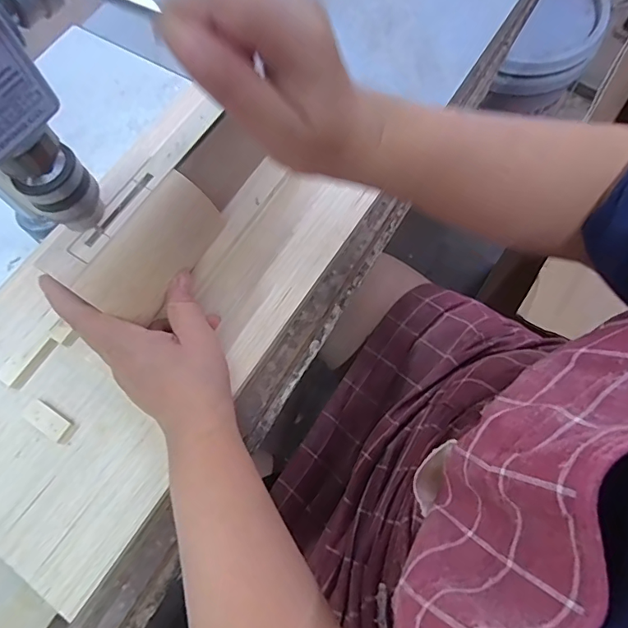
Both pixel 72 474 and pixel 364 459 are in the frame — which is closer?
pixel 72 474

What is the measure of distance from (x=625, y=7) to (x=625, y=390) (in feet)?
4.857

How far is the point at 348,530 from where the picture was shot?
401mm

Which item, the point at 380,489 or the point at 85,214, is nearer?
the point at 85,214

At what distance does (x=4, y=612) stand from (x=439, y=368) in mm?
375

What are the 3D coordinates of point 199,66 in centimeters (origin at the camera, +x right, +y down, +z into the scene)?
(-4.3, -9.3, 18.1)

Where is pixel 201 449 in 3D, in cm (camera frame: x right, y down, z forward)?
(-6.4, 7.8, 27.5)

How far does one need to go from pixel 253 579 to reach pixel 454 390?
0.700 feet

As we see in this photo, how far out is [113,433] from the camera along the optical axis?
336 mm

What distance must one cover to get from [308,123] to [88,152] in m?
0.349

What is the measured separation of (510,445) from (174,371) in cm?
18.8

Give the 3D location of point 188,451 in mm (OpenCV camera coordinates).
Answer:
(-71, 78, 273)

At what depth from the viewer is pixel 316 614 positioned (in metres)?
0.247

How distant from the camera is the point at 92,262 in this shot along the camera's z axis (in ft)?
0.945

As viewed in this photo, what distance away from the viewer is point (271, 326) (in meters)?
0.361

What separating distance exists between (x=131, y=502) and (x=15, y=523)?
0.256ft

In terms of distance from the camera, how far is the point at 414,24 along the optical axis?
49.2cm

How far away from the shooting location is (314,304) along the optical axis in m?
0.416

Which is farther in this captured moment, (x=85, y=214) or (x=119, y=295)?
(x=119, y=295)

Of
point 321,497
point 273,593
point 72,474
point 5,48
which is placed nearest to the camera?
point 5,48

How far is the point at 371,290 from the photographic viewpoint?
1.745ft

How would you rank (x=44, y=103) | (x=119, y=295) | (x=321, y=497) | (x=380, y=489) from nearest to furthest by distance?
(x=44, y=103) < (x=119, y=295) < (x=380, y=489) < (x=321, y=497)

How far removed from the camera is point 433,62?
476 millimetres
